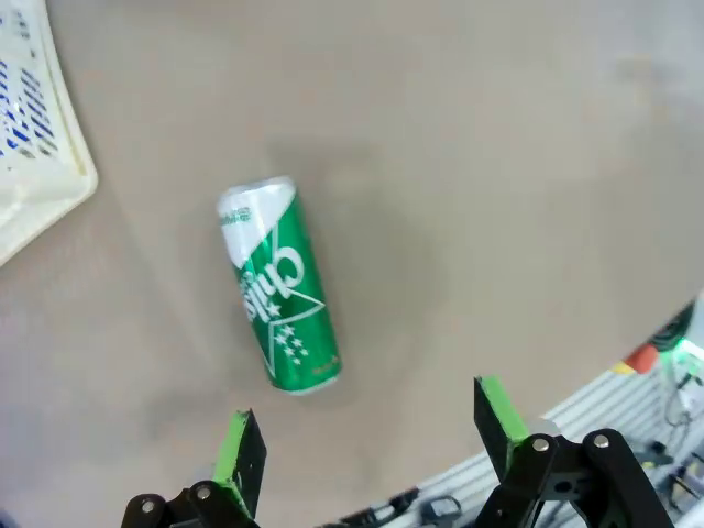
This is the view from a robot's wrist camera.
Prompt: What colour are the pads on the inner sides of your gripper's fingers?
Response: Bright green

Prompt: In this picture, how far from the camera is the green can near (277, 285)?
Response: About 22.6cm

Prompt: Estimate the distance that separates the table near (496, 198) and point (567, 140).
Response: About 9.0cm

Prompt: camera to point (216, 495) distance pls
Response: About 8.9cm

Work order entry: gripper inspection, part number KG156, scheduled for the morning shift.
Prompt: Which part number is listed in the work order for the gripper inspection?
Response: The part number listed is KG156.

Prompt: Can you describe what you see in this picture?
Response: A drinks can lies on its side on a plain beige-grey surface, with part of a white plastic basket at one edge and two black gripper fingers reaching in from the bottom.

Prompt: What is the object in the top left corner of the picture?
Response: It is part of a white plastic basket with slots in it.

